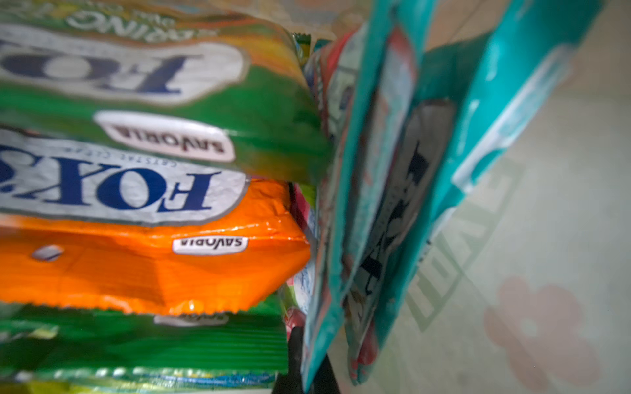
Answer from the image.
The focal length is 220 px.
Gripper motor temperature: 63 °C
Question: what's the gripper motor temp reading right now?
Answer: 63 °C

Question: Checking: how far is the green packet at 239,102 from my camera right now?
Answer: It's roughly 6.5 cm from the lens.

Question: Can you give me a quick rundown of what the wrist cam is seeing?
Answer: Several shiny packets are stacked on the left, in green and orange, and they appear upside down. Teal packets stand on edge beside them near the middle. The pale surface on the right has a faded flower print and some lettering.

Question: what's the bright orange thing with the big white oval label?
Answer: It's a plastic packet with Fox's branding.

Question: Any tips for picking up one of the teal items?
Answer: Pinch it gently across its thin sides so the soft packaging doesn't get crushed or torn.

